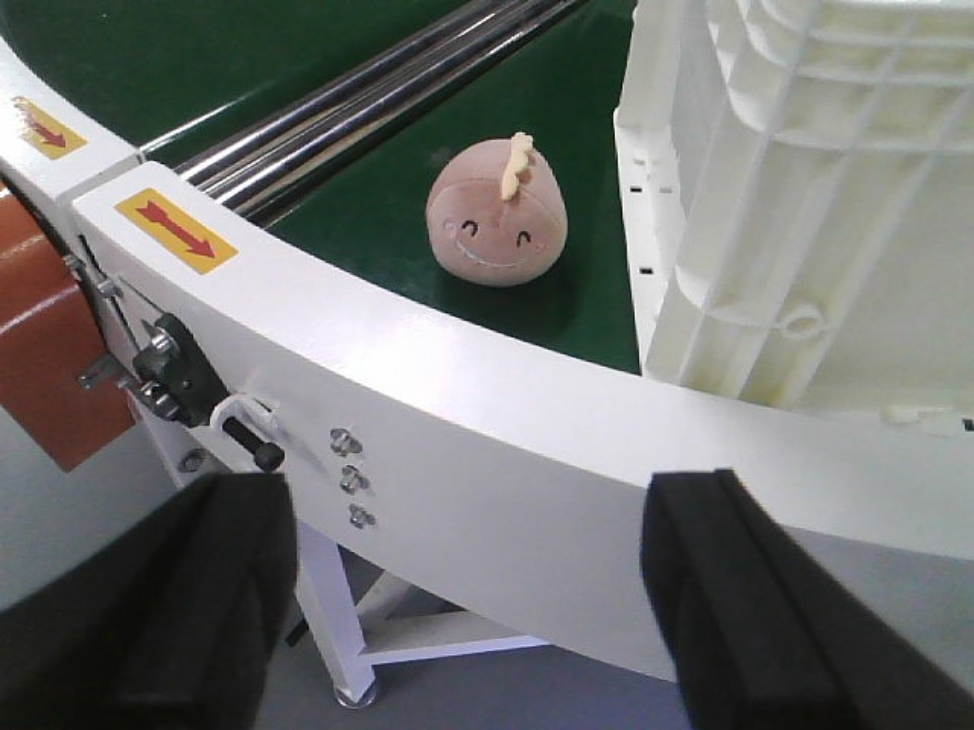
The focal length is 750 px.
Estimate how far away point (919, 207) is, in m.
0.273
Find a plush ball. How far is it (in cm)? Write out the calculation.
Position in the image: (495, 206)
Opposite edges: (477, 144), (512, 284)
Size in pixels = √((512 - 477)² + (284 - 144)²) = 144 px
Physical size ≈ 8.2 cm
Depth = focal length × physical size / size in pixels = 750 × 8.2 / 144 = 42.7 cm
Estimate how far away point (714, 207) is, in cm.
30.3
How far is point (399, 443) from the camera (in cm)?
38.2
